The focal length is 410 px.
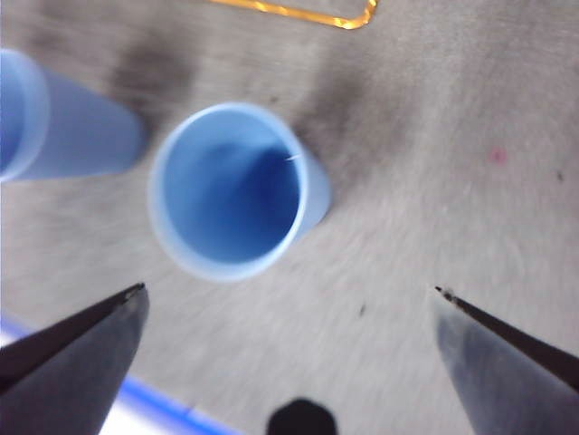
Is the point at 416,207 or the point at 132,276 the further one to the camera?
the point at 132,276

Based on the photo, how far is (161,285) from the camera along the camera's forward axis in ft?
1.11

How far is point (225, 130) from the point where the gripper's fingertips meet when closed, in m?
0.14

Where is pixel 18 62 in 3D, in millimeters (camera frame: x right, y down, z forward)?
(-174, -96, 255)

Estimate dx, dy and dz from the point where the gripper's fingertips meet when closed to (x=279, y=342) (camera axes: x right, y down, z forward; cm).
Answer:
(-1.4, 6.6, 18.6)

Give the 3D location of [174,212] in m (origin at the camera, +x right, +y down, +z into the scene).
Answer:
(-0.066, -0.002, 0.219)

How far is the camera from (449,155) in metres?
0.27

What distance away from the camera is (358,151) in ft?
0.94

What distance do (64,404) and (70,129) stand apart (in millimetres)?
220

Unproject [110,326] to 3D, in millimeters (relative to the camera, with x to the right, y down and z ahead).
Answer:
(-47, 28, 103)

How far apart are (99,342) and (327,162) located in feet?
0.72

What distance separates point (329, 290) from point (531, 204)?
14.3 centimetres

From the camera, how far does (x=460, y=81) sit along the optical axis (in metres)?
0.27

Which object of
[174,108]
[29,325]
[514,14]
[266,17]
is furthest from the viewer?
[29,325]

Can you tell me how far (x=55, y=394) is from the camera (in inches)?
3.33

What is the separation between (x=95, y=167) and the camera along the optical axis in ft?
0.98

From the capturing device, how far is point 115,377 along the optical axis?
10.8 centimetres

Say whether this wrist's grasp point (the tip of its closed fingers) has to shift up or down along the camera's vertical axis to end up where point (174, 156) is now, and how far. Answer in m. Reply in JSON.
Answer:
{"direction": "up", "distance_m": 0.062}

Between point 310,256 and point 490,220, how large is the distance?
4.85 inches

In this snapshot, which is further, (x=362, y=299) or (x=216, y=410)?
(x=216, y=410)

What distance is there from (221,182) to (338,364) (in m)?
0.16

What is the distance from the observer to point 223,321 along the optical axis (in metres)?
0.32

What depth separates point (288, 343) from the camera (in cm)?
30.8

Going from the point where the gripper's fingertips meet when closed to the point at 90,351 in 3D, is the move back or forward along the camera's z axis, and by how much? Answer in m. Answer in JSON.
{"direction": "back", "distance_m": 0.028}

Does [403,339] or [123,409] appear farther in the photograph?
[123,409]

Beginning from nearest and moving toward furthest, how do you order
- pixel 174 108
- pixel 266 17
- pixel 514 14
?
pixel 514 14 < pixel 266 17 < pixel 174 108

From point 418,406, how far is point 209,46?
0.31 meters
